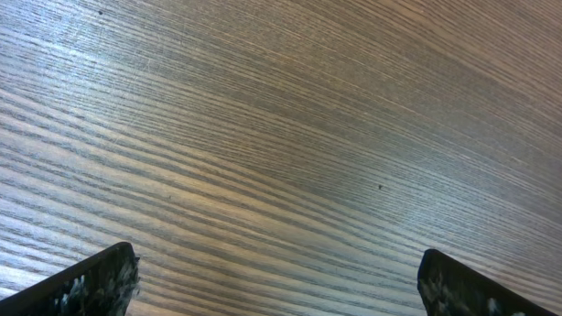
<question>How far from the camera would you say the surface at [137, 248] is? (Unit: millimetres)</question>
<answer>Estimated at 163 mm.</answer>
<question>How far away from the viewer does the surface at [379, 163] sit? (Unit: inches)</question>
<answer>Around 7.7 in.</answer>
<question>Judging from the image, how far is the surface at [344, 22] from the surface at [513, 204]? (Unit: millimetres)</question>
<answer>The distance is about 191 mm.</answer>
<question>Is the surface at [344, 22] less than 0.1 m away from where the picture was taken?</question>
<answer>No</answer>
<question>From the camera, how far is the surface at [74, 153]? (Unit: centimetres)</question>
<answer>Looks like 15.2 cm.</answer>
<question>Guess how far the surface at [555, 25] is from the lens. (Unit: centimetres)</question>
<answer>The camera is 22.6 cm from the surface at [555, 25].</answer>
